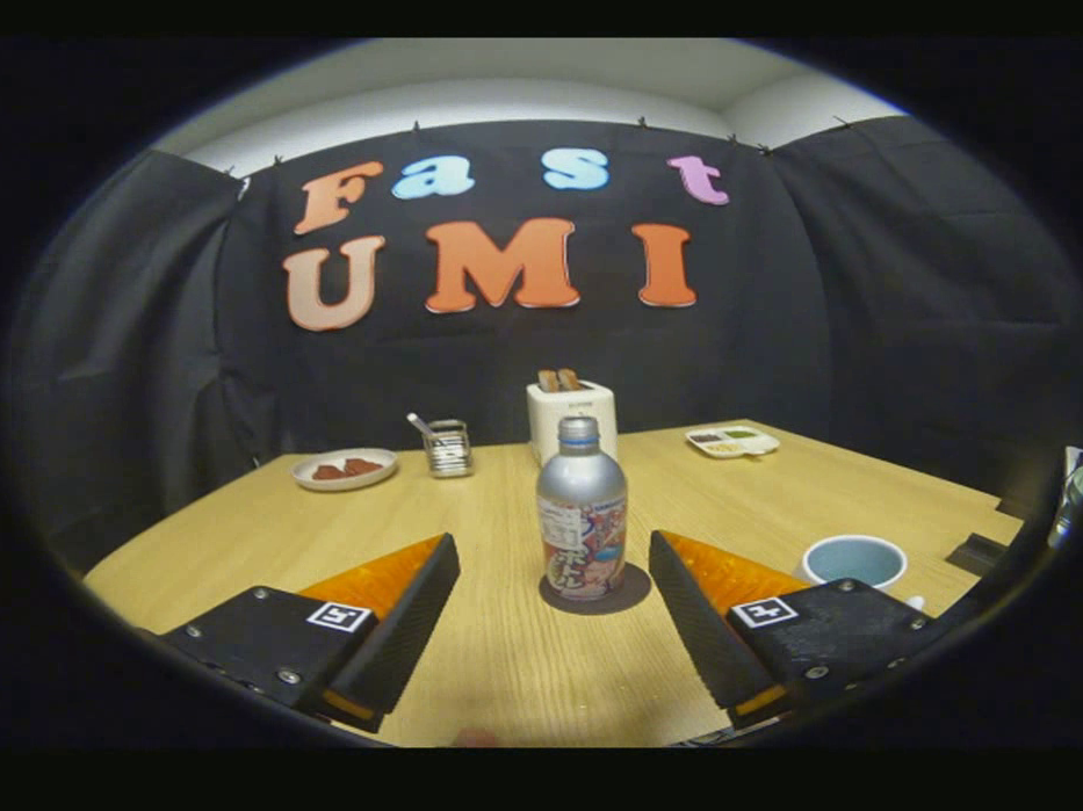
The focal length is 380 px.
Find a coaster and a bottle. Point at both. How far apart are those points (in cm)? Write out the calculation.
Coaster: pixel (640, 586), depth ≈ 26.0 cm
Bottle: pixel (582, 512), depth ≈ 22.5 cm
Gap across the image ≈ 10.1 cm
Depth gap = 26.0 - 22.5 = 3.5 cm
Distance = √(gap across the image² + depth gap²) = √(10.1² + 3.5²) = 10.7 cm
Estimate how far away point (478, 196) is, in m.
0.682
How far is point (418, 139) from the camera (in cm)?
64.1
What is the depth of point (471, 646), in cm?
20.0
